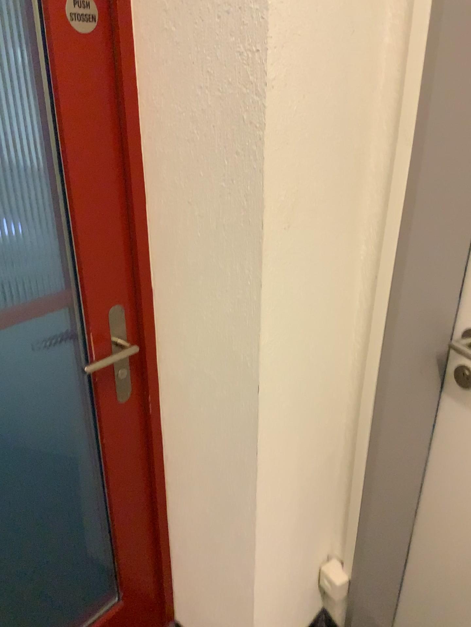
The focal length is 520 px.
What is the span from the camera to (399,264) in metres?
0.98

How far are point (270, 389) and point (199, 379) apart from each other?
0.16 m

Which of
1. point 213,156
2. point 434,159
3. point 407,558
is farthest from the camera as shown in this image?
point 407,558

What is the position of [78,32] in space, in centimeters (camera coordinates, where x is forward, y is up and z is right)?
(85, 44, -25)

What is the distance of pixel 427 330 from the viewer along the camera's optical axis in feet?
3.53

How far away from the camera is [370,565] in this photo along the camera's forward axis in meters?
1.33

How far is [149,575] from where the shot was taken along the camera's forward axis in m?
1.43

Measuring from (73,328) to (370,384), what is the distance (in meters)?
0.64

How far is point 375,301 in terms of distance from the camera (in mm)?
1090

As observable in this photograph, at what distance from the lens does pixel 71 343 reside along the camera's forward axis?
112 centimetres

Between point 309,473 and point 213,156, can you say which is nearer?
point 213,156

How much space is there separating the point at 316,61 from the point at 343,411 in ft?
2.55

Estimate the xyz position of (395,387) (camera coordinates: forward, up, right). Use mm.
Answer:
(1097, -168, 336)

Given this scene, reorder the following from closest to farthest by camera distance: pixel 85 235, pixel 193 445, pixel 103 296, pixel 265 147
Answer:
pixel 265 147, pixel 85 235, pixel 103 296, pixel 193 445

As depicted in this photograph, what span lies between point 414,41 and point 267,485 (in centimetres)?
86

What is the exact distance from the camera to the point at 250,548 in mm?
1134

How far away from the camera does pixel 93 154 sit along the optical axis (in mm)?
932

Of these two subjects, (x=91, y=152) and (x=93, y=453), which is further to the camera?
(x=93, y=453)

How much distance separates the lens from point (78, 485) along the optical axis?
2.07 metres

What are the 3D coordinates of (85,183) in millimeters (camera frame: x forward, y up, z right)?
(938, 220, -266)

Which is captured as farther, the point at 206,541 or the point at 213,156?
the point at 206,541

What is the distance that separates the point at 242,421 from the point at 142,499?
465 millimetres

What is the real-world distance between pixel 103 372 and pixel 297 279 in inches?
18.0
